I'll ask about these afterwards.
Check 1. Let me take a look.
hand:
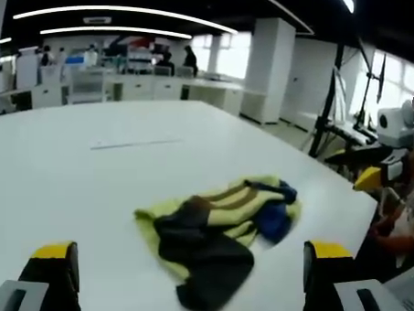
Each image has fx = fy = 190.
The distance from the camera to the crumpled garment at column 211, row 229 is 0.3 m.
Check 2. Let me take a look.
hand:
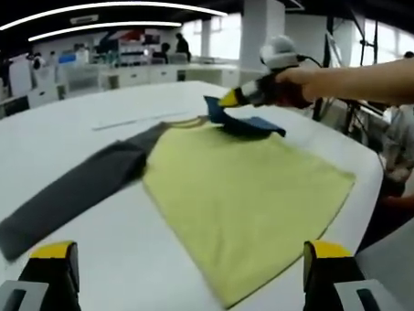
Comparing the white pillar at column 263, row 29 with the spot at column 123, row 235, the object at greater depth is the white pillar at column 263, row 29.
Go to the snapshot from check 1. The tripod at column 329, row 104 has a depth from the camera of 0.8 m.
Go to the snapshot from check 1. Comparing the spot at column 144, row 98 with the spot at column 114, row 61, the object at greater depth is the spot at column 114, row 61.
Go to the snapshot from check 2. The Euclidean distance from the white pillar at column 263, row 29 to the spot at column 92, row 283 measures 4.6 m.
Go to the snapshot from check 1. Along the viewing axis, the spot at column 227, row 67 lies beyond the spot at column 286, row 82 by 1.1 m.
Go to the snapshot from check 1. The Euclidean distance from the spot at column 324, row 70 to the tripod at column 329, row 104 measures 4.0 m.
